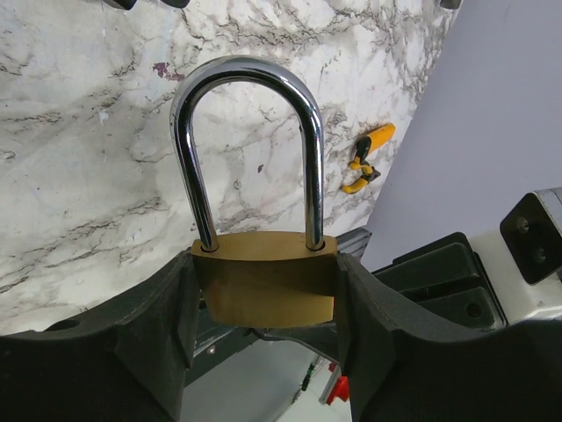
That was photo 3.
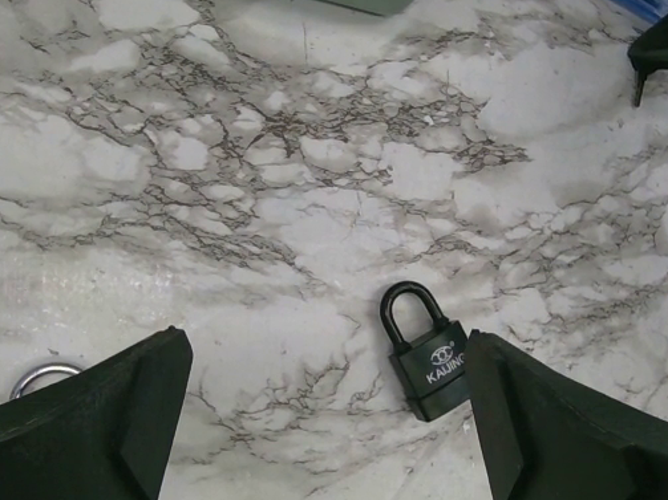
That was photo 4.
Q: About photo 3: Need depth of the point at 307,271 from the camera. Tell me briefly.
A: Estimated at 132 mm.
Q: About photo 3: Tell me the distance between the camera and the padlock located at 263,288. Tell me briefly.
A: 133 mm from the camera.
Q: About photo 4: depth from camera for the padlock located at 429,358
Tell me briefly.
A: About 332 mm from the camera.
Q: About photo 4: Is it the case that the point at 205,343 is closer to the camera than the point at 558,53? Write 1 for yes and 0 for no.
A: 1
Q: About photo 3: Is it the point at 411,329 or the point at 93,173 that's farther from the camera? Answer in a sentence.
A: The point at 93,173 is further.
